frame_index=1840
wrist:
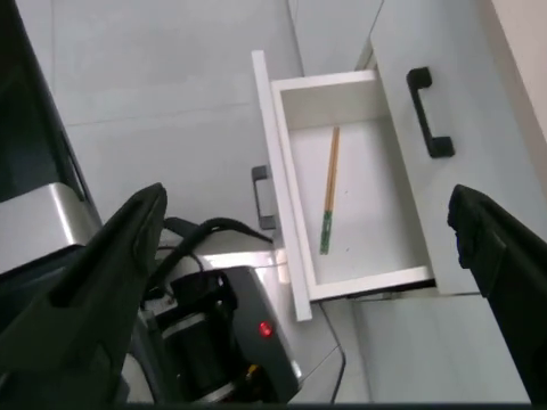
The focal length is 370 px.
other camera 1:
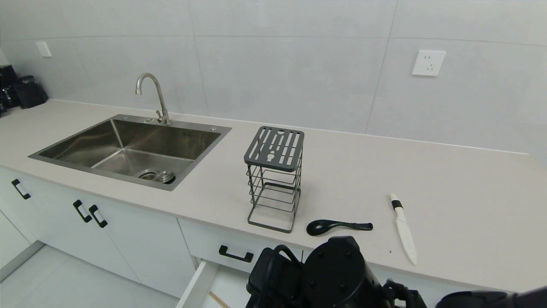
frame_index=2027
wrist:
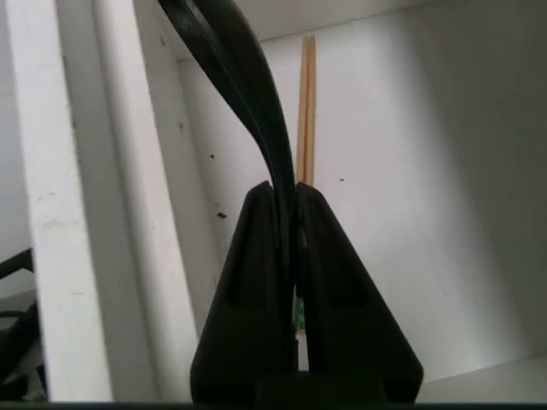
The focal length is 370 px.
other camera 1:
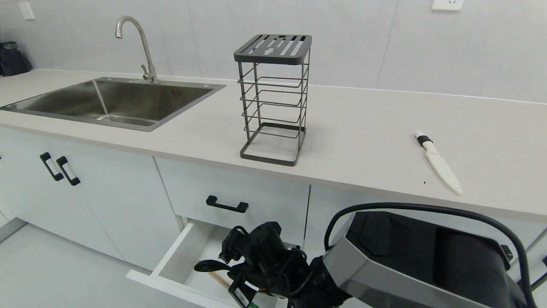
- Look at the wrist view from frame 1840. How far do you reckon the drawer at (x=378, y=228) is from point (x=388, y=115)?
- They're about 8.3 inches apart.
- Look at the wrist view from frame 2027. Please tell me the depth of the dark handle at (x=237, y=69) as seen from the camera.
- Around 3.7 inches.
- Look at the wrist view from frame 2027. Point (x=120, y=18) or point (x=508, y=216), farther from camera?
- Looks like point (x=508, y=216).
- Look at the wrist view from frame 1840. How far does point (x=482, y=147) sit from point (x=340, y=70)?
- roughly 16.8 inches
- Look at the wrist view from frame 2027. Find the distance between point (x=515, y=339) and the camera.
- Roughly 10.1 inches from the viewpoint.
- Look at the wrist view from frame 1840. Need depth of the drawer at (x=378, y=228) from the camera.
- Roughly 24.7 inches from the viewpoint.
